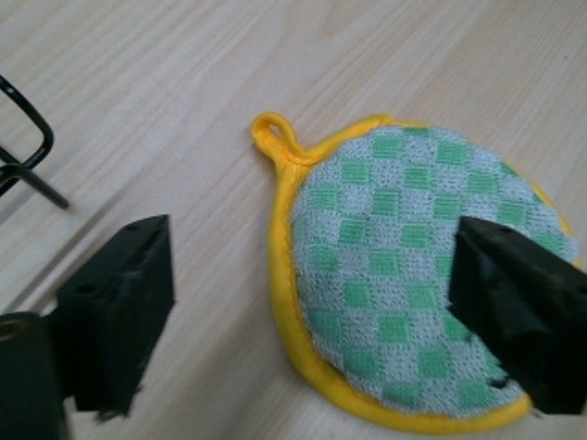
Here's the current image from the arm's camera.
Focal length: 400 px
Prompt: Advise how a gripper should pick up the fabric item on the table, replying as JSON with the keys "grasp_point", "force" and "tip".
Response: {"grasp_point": "the small loop or the raised edge of the trim", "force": "gentle to moderate", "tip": "The item is soft and lies flat, so pinch the fabric and lift slowly."}

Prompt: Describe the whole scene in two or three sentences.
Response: A green and pale grey checked pot holder with yellow trim and a hanging loop lies on a light wood-grain surface. Two dark gripper fingers reach in from the lower left and the right, the right one overlapping the pot holder. Part of a black wire object is visible at the left edge.

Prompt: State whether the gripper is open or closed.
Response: The gripper is open.

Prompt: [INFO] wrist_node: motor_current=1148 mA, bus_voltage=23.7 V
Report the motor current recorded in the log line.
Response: The motor current recorded is 1148 mA.

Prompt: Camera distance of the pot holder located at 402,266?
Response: 140mm

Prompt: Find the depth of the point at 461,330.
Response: 136mm

